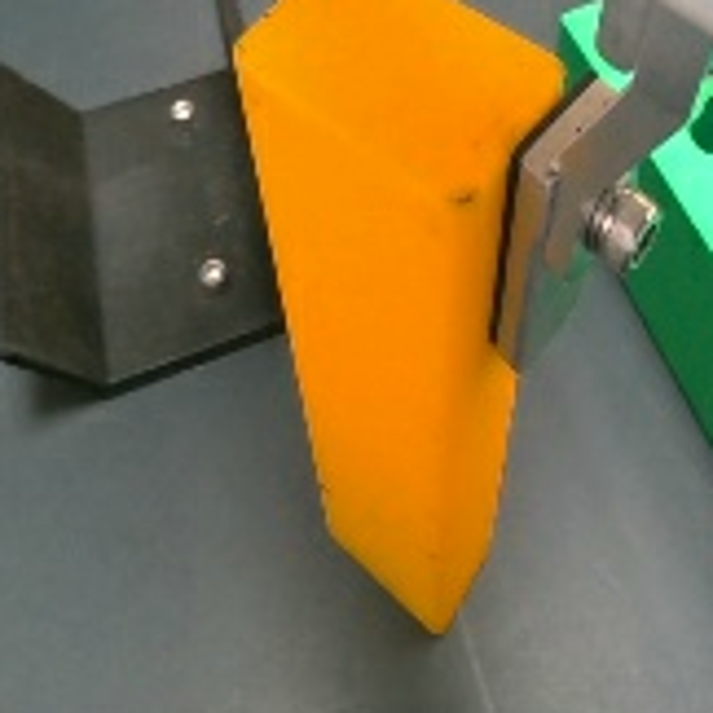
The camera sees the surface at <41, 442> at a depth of 0.26 m.
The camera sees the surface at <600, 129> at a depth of 0.11 m.
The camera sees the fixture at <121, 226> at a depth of 0.30 m.
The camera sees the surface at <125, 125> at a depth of 0.32 m.
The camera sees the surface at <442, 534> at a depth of 0.19 m.
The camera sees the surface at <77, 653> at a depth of 0.23 m.
